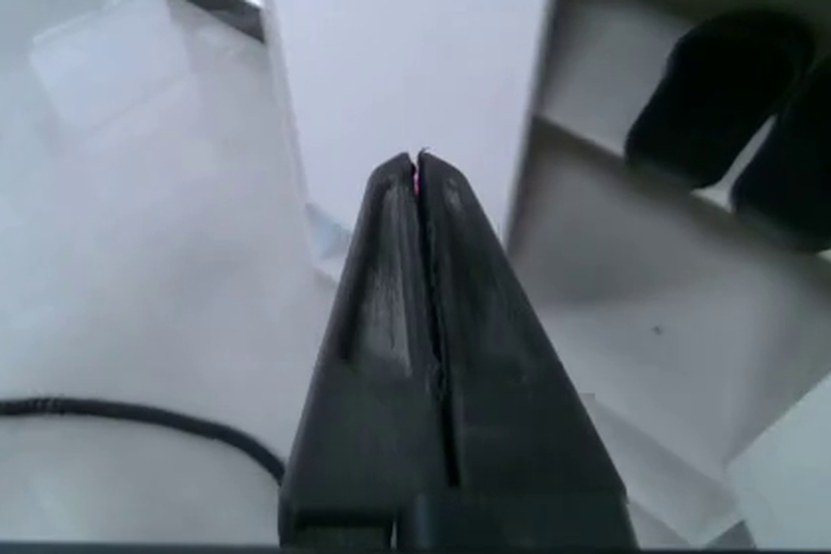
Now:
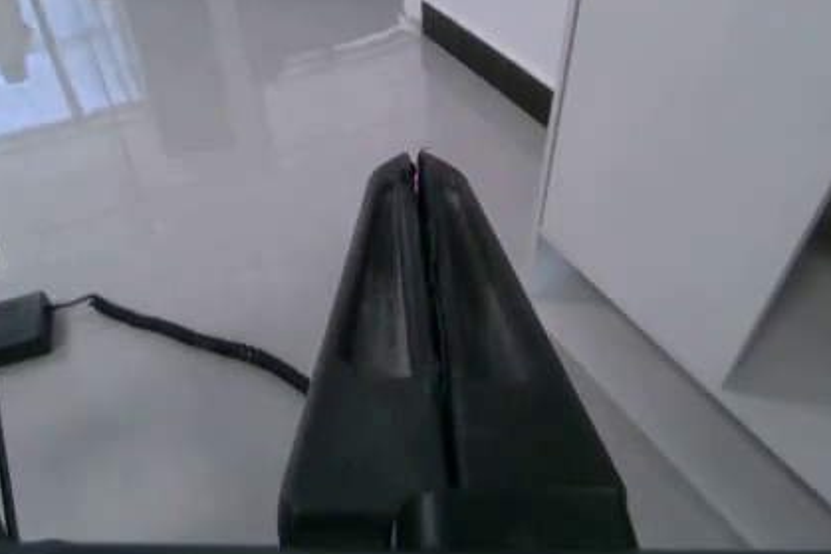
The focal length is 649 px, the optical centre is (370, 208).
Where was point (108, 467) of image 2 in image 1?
out of view
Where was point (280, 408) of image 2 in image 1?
[93, 453]
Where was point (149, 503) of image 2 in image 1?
out of view
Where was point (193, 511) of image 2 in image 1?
out of view
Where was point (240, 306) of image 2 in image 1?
[22, 355]
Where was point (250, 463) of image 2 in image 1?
[74, 524]
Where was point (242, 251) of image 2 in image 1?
[10, 291]
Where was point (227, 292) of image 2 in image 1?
[2, 344]
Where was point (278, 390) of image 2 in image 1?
[86, 434]
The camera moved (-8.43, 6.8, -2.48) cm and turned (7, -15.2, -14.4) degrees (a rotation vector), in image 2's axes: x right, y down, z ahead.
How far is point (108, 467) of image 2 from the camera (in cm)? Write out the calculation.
Same point in image 1: out of view, so can't triangulate
Depth by eye ≈ 77.9 cm
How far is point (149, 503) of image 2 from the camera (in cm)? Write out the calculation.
Same point in image 1: out of view, so can't triangulate
Depth by eye ≈ 74.3 cm
